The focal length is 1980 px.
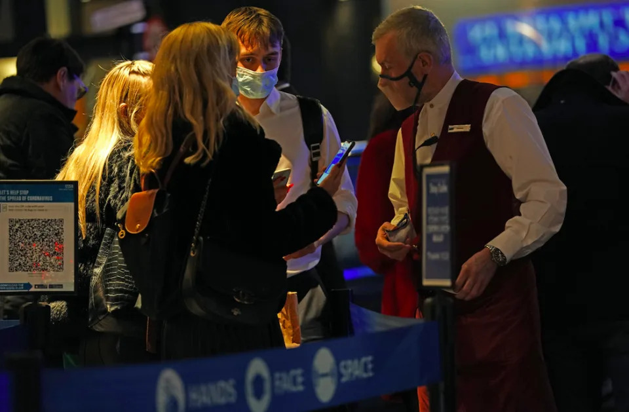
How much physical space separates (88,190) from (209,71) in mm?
1198

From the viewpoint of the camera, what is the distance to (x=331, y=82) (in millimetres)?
15812

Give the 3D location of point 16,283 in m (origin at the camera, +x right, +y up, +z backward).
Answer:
(-0.91, -0.24, -6.04)

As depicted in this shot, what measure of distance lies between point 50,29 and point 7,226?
7.19m

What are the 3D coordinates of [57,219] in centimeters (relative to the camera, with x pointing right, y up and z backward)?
(-77, -4, -596)

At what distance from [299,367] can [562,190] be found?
1598 millimetres

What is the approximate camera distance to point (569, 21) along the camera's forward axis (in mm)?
13656

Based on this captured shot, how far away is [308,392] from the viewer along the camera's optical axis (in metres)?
4.76

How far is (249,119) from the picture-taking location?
5242 mm

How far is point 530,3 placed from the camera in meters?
13.8

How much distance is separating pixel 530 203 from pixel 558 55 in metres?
7.79

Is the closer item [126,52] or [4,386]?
[4,386]

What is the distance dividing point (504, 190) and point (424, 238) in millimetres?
1313

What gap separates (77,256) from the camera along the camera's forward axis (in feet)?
19.6

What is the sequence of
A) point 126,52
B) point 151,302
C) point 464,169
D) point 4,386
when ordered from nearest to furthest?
point 4,386, point 151,302, point 464,169, point 126,52

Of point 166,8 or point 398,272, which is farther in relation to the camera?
point 166,8

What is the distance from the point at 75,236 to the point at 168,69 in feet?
2.94

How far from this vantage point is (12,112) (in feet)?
30.6

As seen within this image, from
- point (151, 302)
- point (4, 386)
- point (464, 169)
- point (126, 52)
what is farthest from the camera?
point (126, 52)

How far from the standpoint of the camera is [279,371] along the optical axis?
4.66 m

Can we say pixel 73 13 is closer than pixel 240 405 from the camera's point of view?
No

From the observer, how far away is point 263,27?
23.5 feet

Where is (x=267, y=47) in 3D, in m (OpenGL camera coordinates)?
(-0.17, 0.58, -7.20)
